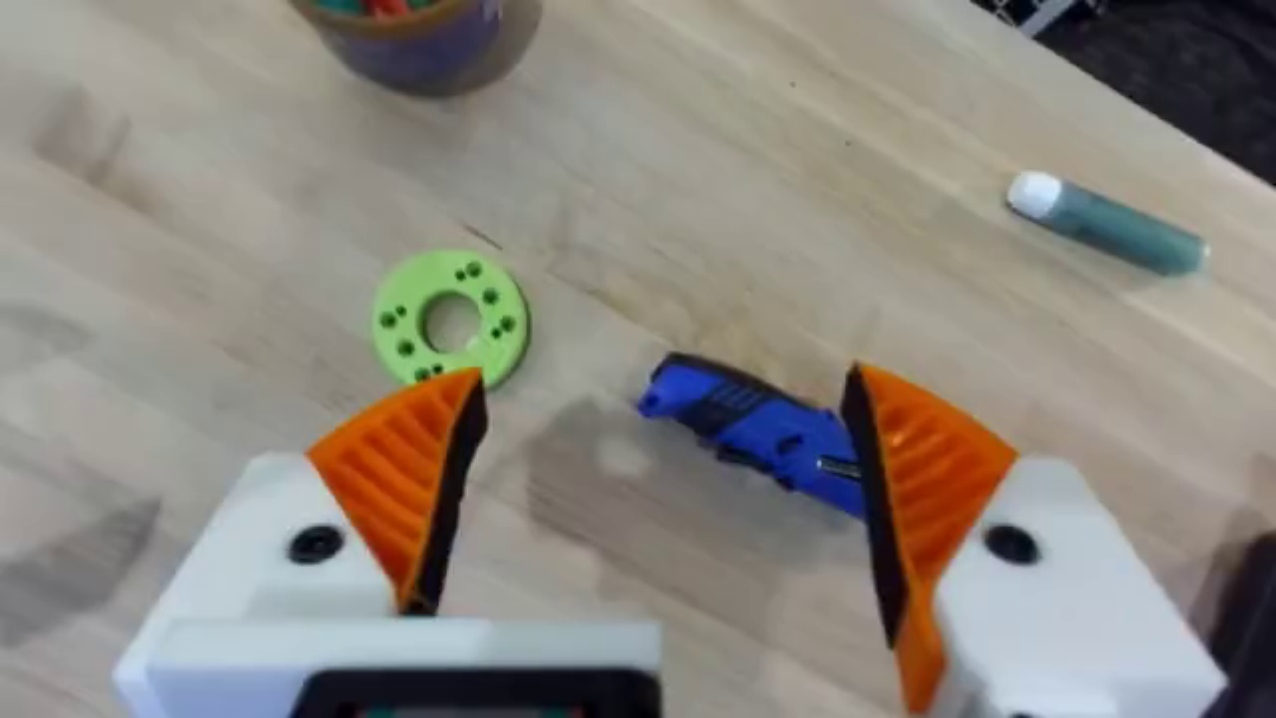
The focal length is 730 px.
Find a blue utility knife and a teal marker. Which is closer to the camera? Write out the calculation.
Blue utility knife: pixel (748, 429), depth: about 42.6 cm
Teal marker: pixel (1109, 222), depth: about 47.8 cm
Comparison: 42.6 < 47.8
Closer to the camera: blue utility knife
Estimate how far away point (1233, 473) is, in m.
0.499
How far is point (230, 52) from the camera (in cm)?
44.7
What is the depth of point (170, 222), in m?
0.436
